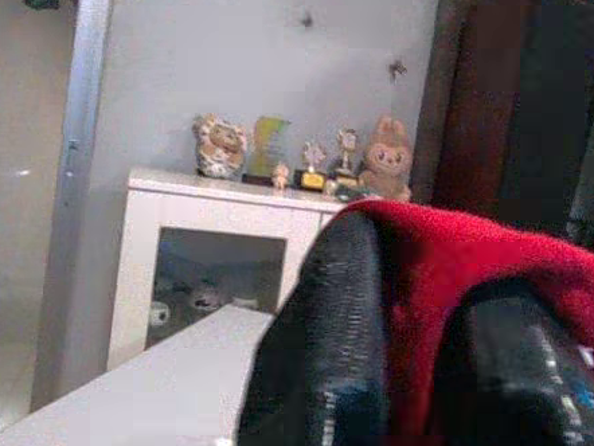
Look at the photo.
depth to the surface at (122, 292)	1045mm
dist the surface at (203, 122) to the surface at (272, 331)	1345mm
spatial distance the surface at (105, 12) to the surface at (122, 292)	688mm
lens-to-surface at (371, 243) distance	75mm
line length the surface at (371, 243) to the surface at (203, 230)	1012mm
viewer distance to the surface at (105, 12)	1315mm
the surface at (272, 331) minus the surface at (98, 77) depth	-1266mm
